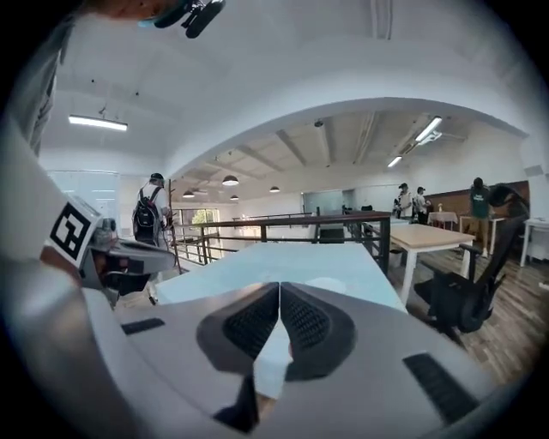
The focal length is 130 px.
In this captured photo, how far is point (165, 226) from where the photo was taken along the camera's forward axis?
4.331 feet

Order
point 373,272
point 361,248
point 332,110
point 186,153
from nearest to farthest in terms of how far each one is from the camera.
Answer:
point 373,272, point 361,248, point 332,110, point 186,153

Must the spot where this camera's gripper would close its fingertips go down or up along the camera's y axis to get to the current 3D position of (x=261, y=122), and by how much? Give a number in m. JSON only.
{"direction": "up", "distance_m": 1.207}

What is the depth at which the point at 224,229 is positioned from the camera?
6.989 metres

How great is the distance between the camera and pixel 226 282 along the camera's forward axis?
1.786 ft

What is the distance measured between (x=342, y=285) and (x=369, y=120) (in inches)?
167.98

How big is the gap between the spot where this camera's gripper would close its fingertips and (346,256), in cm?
78.5

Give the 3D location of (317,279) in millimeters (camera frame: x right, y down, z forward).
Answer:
(165, 265, 514)

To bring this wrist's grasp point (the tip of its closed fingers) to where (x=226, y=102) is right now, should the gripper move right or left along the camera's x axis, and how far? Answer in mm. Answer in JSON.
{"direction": "left", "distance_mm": 864}

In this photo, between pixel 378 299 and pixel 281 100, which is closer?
pixel 378 299

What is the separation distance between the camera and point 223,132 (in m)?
1.619

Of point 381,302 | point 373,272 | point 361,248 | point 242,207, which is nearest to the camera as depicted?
point 381,302

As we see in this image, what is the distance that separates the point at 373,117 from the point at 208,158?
3.970 metres

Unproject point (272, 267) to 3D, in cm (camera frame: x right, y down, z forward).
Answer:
(-4.0, 28.2, 70.8)

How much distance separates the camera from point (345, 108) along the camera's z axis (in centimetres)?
104.6

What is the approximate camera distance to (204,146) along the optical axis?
1.818 m

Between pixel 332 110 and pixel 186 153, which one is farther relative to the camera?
pixel 186 153

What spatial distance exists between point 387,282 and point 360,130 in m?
4.780

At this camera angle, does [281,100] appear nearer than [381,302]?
No

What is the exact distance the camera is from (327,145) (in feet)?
14.178

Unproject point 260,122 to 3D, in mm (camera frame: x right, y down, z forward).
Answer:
(-231, -1160, 1351)

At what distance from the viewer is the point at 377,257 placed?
1010mm

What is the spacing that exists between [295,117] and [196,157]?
1788mm

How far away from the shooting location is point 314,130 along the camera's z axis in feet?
12.045

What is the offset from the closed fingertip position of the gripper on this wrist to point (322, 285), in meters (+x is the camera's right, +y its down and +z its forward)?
(0.175, 0.216, 0.354)

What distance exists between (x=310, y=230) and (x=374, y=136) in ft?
13.908

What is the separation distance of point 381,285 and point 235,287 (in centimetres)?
59.1
